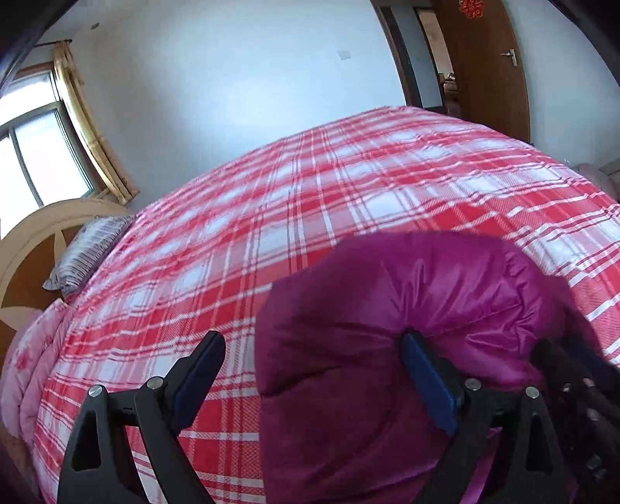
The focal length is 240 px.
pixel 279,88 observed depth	1.55 metres
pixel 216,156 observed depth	1.84 metres
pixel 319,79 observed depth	1.53 metres
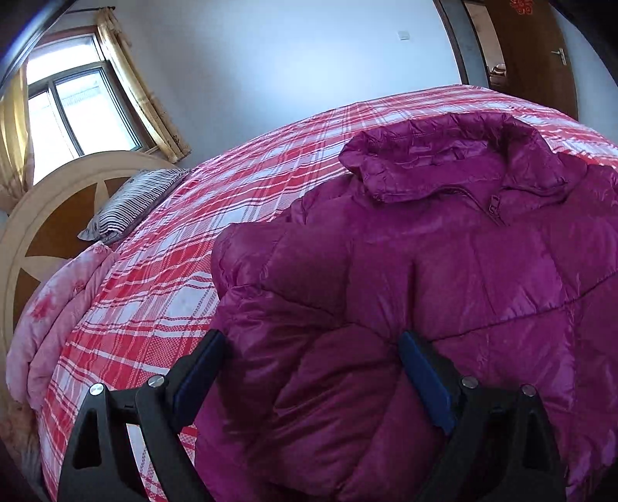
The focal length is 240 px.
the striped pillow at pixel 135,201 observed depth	0.81 metres
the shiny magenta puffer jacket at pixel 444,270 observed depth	0.12 metres
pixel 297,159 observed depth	0.46 metres
